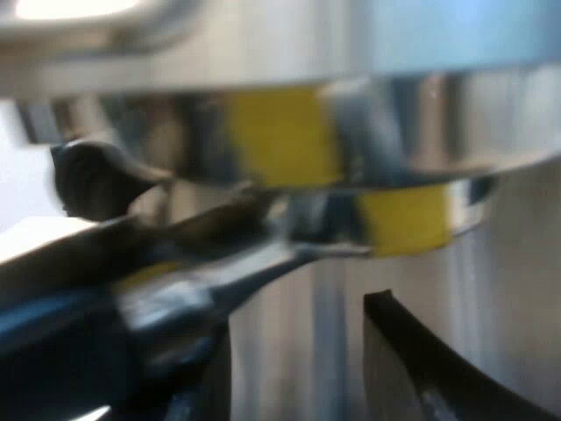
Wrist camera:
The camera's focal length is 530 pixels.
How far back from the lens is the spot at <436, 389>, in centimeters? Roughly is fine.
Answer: 8
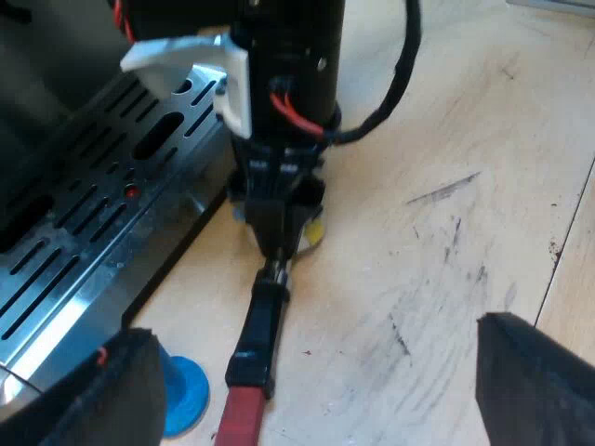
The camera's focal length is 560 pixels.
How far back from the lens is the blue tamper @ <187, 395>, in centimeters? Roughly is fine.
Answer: 35
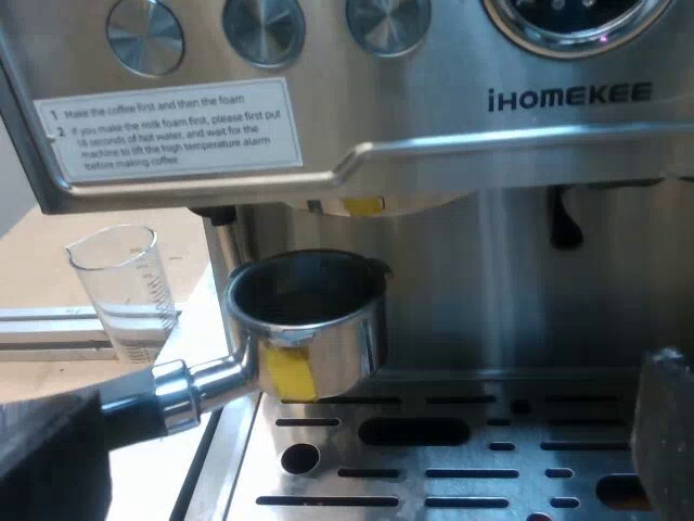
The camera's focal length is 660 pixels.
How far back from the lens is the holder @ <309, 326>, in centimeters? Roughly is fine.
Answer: 23
